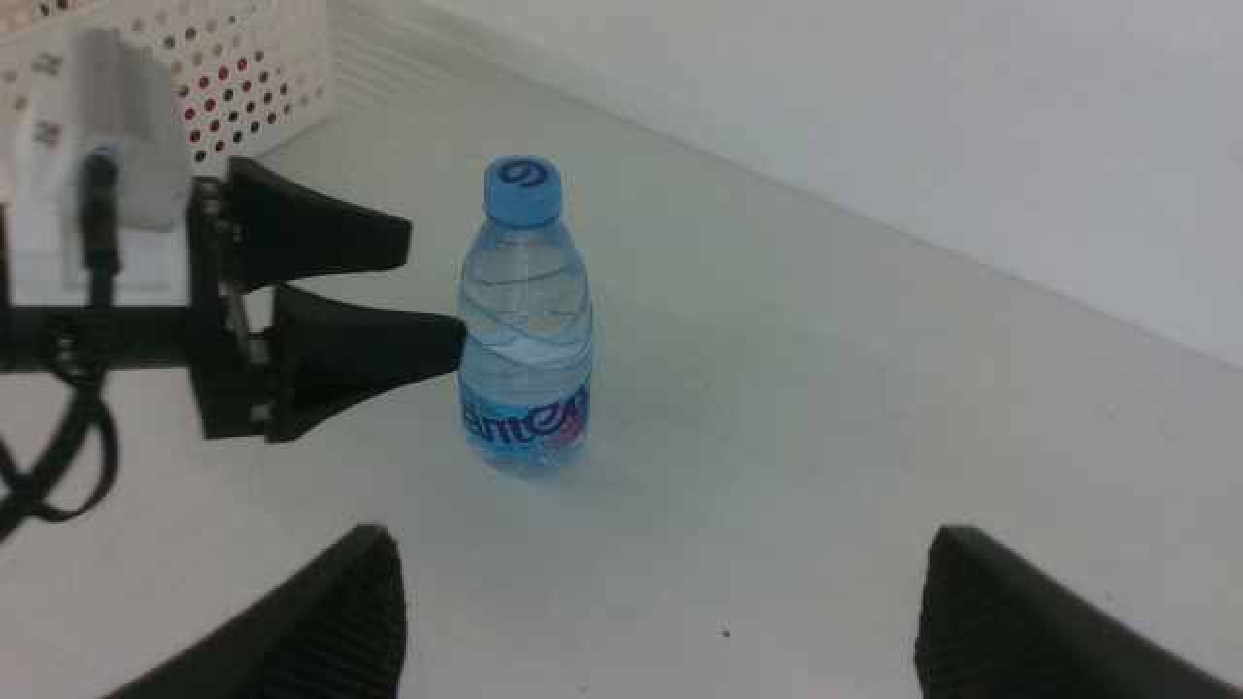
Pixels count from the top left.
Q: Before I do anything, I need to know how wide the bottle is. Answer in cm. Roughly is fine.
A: about 6 centimeters
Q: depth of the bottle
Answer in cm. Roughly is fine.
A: about 38 centimeters
